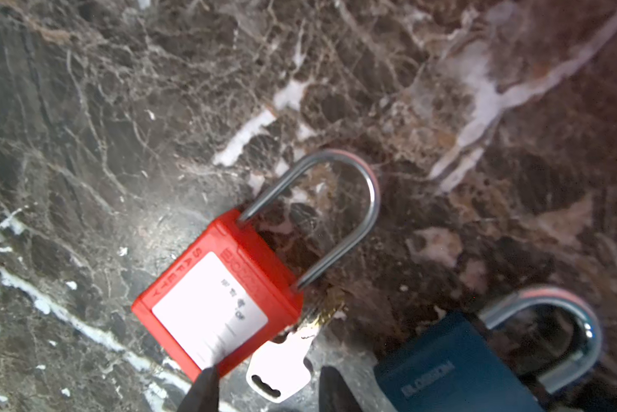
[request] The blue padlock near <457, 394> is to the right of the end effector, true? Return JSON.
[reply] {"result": true}
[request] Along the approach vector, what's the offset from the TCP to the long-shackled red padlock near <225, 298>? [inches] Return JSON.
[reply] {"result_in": 0.4}
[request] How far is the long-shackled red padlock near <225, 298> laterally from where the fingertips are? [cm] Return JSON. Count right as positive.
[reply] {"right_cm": -1.2}
